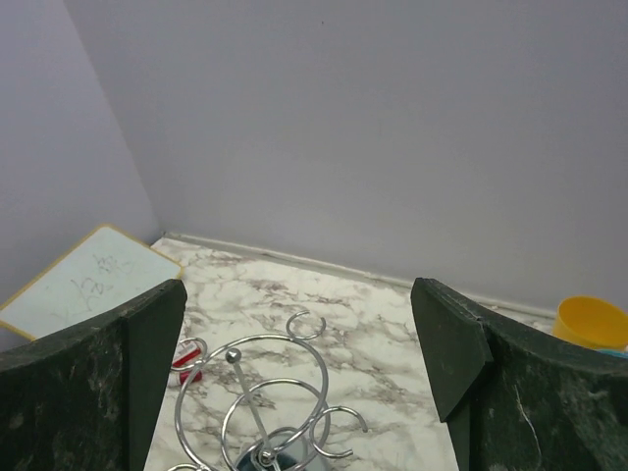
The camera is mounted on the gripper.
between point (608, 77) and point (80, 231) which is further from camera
Point (80, 231).

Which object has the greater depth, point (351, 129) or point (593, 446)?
Point (351, 129).

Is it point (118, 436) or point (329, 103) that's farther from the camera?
Point (329, 103).

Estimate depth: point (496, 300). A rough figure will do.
Roughly 75 centimetres.

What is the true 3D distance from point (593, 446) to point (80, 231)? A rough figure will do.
Roughly 102 centimetres.

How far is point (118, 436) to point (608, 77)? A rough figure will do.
Roughly 64 centimetres.

